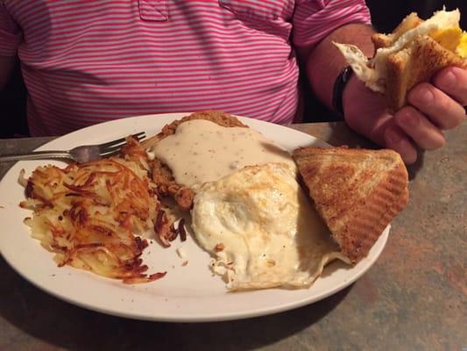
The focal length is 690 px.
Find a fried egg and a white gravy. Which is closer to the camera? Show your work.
Fried egg: at (261, 230), depth: about 51.6 cm
White gravy: at (215, 151), depth: about 58.1 cm
Comparison: 51.6 < 58.1
Closer: fried egg
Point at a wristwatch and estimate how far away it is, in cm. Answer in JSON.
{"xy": [340, 89], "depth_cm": 67.5}
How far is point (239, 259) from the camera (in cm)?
50.5
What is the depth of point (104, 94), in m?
0.623
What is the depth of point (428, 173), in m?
0.623
